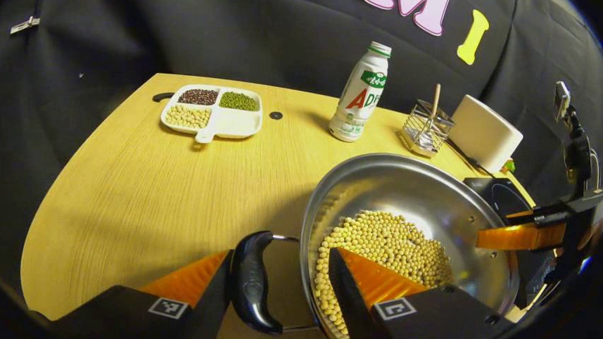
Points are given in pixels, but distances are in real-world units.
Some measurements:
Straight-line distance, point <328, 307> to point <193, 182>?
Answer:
Roughly 19.3 cm.
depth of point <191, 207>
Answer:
Roughly 19.9 cm.
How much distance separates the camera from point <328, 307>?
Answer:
Roughly 14.6 cm.
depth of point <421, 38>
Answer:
Roughly 55.2 cm.
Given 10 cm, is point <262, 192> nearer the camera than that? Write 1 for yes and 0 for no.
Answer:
0
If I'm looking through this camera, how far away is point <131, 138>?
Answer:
Roughly 23.1 cm.
